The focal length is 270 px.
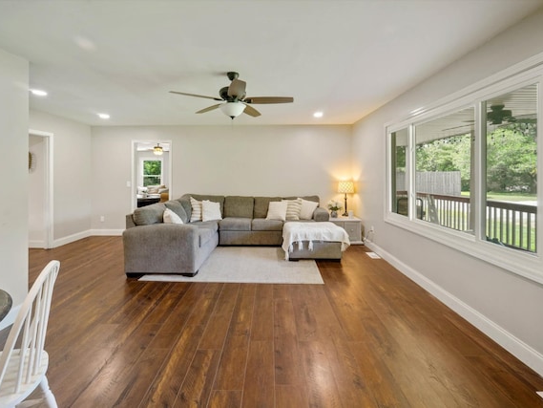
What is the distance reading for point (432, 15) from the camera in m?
2.05

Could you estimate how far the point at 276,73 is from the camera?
3110mm

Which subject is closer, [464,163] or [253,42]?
[253,42]

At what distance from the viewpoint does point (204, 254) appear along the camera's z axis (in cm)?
408

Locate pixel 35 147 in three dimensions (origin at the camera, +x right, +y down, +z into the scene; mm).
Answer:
(-4398, -1047, 4916)

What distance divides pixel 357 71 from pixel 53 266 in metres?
3.21

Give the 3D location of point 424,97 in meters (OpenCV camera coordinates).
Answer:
(1.85, -1.29, 3.38)

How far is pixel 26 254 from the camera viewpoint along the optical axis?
8.79 feet

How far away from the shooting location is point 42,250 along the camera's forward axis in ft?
15.8

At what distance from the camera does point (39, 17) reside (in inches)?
79.5

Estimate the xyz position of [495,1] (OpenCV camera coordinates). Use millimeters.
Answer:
(1509, -1365, 1889)

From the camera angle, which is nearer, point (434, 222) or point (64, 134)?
point (434, 222)

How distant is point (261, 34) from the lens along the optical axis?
2292 mm

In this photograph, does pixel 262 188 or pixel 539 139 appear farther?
pixel 262 188

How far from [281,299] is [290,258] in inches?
54.7

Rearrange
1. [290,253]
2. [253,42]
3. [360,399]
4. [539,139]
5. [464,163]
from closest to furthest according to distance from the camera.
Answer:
1. [360,399]
2. [539,139]
3. [253,42]
4. [464,163]
5. [290,253]

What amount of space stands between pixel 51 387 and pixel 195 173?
4.86 m

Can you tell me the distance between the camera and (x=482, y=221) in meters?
2.56

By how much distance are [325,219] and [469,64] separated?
10.7 ft

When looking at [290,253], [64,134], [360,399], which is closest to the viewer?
[360,399]

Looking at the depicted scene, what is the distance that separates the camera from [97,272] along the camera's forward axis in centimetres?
370

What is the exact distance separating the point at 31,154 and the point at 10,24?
12.1 ft

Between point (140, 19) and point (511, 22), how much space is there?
2823 millimetres
